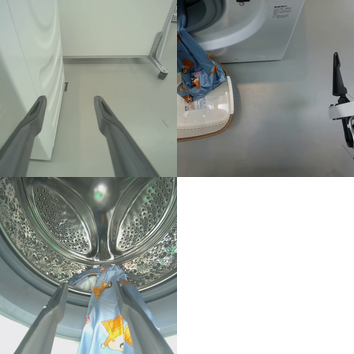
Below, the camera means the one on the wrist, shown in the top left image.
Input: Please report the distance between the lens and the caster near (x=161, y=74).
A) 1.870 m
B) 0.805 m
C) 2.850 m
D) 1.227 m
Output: B) 0.805 m
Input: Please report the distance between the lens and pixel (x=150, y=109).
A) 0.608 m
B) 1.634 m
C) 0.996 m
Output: A) 0.608 m
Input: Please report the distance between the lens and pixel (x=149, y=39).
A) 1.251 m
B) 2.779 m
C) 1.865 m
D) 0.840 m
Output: D) 0.840 m
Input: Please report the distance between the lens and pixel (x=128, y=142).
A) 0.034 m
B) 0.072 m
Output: B) 0.072 m
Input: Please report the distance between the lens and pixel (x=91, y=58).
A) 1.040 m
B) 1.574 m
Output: A) 1.040 m
